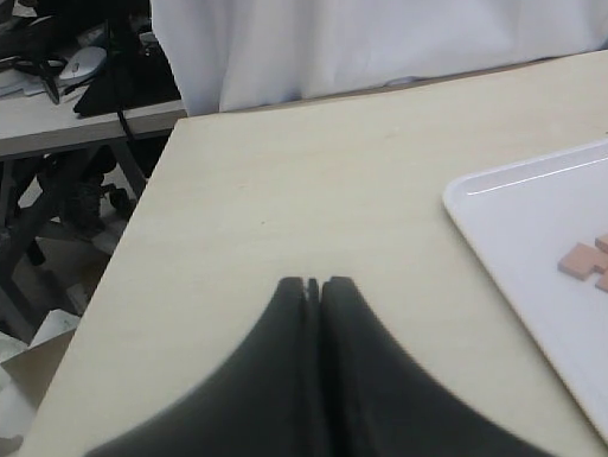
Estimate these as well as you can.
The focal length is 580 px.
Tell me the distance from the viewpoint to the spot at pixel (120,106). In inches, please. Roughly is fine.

Approximately 32 inches

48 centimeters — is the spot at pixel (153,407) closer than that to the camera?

Yep

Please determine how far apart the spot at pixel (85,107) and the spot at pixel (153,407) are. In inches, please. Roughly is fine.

Approximately 23 inches

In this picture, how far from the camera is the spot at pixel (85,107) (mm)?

Approximately 840 millimeters

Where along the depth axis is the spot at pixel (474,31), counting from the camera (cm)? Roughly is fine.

Approximately 62 centimeters

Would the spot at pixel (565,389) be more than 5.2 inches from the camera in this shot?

Yep

